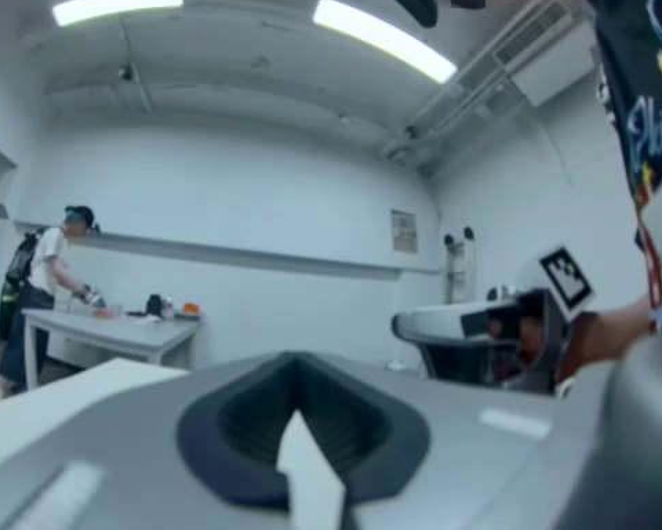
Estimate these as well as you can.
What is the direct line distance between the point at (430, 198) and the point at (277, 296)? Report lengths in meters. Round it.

approx 2.70 meters

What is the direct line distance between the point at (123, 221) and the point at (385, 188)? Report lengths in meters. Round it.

approx 3.10 meters

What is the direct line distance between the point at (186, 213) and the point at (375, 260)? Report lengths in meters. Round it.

approx 2.12 meters

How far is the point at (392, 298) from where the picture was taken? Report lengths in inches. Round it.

Looks like 102 inches.

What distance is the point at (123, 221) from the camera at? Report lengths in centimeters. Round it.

Maybe 139 centimeters.

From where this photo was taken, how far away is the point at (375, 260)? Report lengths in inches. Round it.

I'd say 97 inches.

